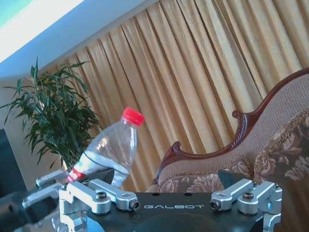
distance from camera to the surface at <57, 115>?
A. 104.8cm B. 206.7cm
B
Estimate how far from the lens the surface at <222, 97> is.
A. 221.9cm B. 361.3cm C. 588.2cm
A
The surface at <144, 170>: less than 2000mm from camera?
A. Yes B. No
B
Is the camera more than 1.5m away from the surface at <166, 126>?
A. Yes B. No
A
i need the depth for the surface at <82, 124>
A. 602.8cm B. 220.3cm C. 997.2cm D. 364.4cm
B
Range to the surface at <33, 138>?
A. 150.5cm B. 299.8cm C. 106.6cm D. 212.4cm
D
